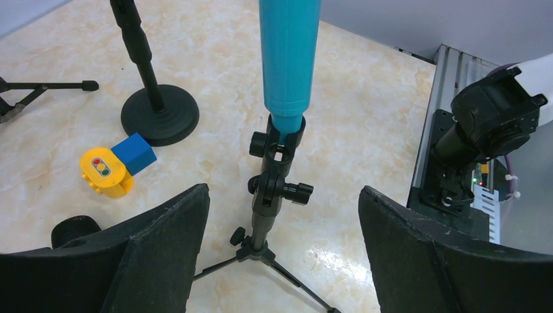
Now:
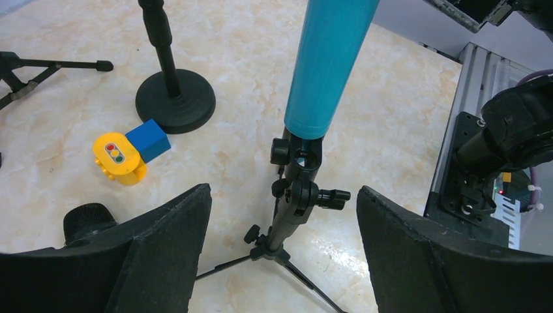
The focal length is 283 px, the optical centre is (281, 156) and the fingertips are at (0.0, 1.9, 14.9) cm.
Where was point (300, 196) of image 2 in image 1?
[266, 186]
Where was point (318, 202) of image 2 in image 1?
[284, 194]
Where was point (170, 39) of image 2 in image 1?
[150, 55]
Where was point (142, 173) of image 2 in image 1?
[129, 185]
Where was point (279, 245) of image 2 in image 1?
[262, 243]
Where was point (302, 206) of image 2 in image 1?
[267, 196]
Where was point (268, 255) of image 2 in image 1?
[253, 255]
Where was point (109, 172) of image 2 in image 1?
[96, 185]
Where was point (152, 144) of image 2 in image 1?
[137, 156]
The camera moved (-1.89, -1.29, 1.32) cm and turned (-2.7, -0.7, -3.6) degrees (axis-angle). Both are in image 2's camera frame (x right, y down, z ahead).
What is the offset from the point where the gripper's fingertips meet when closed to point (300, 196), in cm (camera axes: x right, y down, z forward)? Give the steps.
Same point in image 1: (266, 186)
Lens distortion: small
Corrected for the turn = (266, 186) rotated by (2.7, 0.7, 3.6) degrees = (268, 172)
Parallax in x = 268 - 300 = -32 px
Pixels from centre = 268 - 281 = -13 px
Depth = (focal length * move right - pixels from centre * move ahead) / parallax = (283 * (-1.89) - (-13) * 1.32) / (-32) = (-534.87 - (-17.16)) / (-32) = -517.71 / (-32) = 16.2 cm
Right of the camera = (x - centre x) * depth / focal length = (300 - 281) * 16.2 / 283 = 1.1 cm
Down from the camera = (y - centre y) * depth / focal length = (196 - 156) * 16.2 / 283 = 2.3 cm
From the fingertips = (right, down, depth) - fingertips = (1.1, 2.3, 16.2) - (0.0, 1.9, 14.9) = (1.1, 0.4, 1.3) cm
Is that point where the fingertips would close? maybe
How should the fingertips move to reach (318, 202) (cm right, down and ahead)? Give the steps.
Same point in image 1: (284, 194)
Lens distortion: small
Corrected for the turn = (284, 194) rotated by (2.7, 0.7, 3.6) degrees = (285, 181)
Parallax in x = 285 - 318 = -33 px
Pixels from centre = 285 - 281 = 4 px
Depth = (focal length * move right - pixels from centre * move ahead) / parallax = (283 * (-1.89) - 4 * 1.32) / (-33) = (-534.87 - 5.28) / (-33) = -540.15 / (-33) = 16.4 cm
Right of the camera = (x - centre x) * depth / focal length = (318 - 281) * 16.4 / 283 = 2.1 cm
Down from the camera = (y - centre y) * depth / focal length = (202 - 156) * 16.4 / 283 = 2.7 cm
From the fingertips = (right, down, depth) - fingertips = (2.1, 2.7, 16.4) - (0.0, 1.9, 14.9) = (2.1, 0.8, 1.5) cm
Is that point where the fingertips would close? maybe
